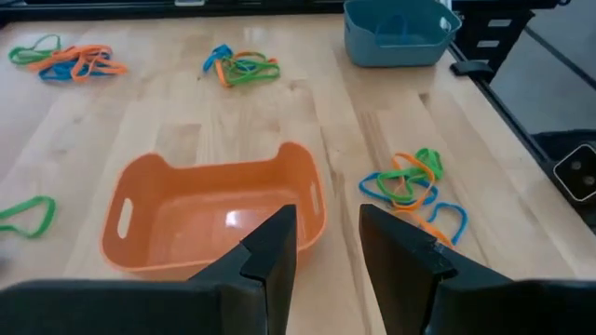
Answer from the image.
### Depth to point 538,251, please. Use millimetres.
About 263 mm.

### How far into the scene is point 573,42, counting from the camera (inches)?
I'd say 86.9 in.

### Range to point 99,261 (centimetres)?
Roughly 25.0 cm from the viewpoint.

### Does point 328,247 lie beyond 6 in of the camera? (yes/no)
Yes.

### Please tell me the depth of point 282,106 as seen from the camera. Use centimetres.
It's roughly 38.1 cm from the lens.

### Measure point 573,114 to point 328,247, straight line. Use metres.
~2.103 m

